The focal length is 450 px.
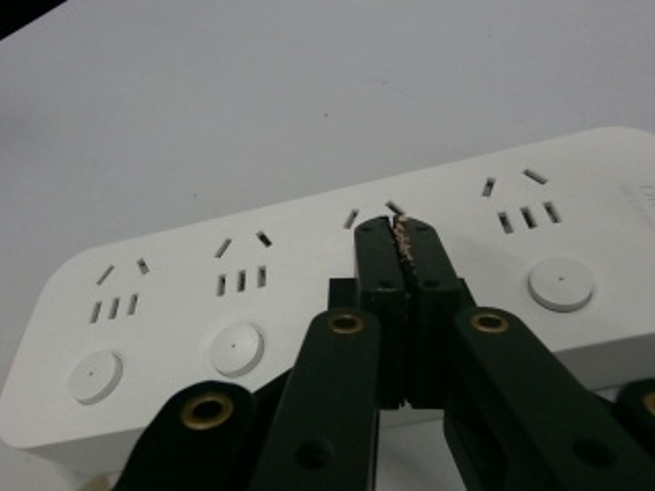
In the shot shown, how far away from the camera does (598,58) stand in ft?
0.65

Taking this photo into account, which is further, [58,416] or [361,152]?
[361,152]

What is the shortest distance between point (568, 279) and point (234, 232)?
0.321 ft

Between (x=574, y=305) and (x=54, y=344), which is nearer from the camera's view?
(x=574, y=305)

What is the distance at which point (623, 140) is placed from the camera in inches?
4.99

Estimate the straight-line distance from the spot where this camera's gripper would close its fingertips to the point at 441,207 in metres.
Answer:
0.03

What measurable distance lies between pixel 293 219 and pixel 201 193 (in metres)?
0.09

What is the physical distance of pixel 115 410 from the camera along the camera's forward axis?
116 mm

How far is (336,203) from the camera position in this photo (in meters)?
0.14

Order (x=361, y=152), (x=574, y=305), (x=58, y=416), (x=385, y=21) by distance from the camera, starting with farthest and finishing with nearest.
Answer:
1. (x=385, y=21)
2. (x=361, y=152)
3. (x=58, y=416)
4. (x=574, y=305)

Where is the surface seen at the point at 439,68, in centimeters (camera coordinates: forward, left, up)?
(22.7, -5.8, 9.2)

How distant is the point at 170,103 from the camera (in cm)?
27.9

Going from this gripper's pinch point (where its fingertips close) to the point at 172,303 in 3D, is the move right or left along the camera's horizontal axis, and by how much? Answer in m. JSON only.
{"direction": "left", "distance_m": 0.060}

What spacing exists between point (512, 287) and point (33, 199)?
0.823ft

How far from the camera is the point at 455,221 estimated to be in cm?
12.4

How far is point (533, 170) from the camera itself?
0.13 m

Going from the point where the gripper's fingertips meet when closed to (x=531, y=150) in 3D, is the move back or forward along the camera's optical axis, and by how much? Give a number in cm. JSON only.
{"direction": "forward", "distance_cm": 2.2}

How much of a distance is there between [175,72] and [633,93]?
27.0 cm

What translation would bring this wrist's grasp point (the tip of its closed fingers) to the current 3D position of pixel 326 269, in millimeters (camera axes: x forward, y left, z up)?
(14, 15, 0)

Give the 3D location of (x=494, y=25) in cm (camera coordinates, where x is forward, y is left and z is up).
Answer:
(24.1, -9.3, 12.2)

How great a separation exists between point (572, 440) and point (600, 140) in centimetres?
11.2

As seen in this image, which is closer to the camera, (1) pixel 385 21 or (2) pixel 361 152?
(2) pixel 361 152

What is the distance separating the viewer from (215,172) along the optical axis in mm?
219

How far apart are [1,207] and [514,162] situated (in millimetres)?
264

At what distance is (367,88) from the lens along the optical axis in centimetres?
23.2

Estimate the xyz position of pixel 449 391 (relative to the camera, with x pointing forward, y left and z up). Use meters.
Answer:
(0.076, -0.021, -0.025)

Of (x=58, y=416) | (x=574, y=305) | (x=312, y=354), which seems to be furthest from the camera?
(x=58, y=416)
